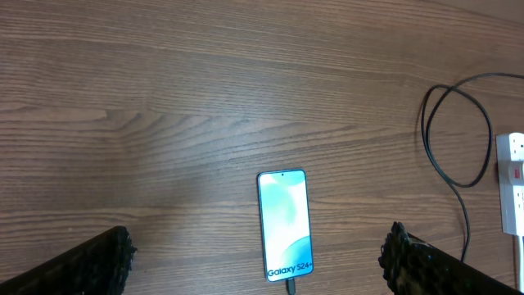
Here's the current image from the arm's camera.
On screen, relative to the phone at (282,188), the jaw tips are lower.
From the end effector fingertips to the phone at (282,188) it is 303 mm.
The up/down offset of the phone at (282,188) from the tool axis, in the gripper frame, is 155 mm down.
